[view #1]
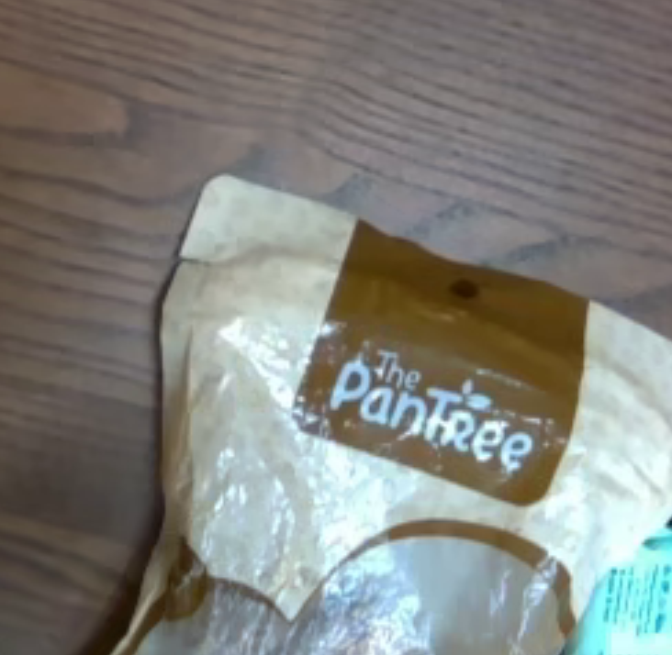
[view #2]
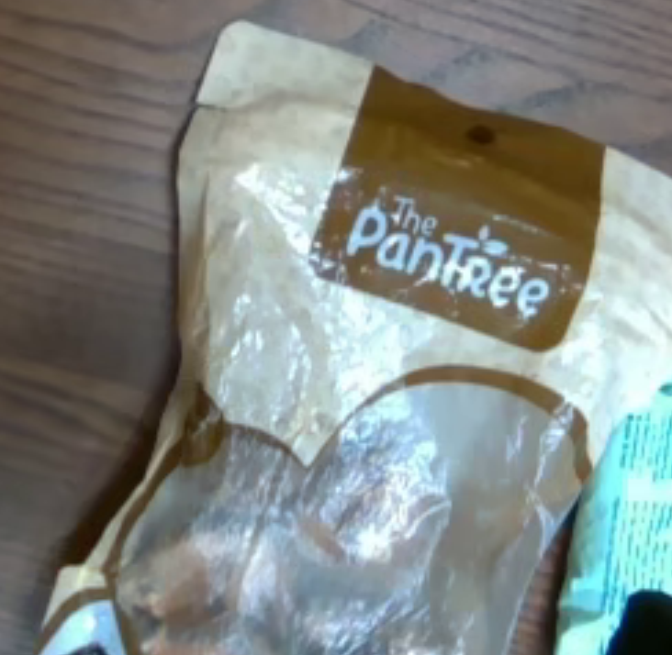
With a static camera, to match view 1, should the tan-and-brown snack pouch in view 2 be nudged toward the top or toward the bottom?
toward the bottom

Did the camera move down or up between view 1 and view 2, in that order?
down

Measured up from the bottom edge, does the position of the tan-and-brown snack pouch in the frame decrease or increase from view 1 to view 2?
increase

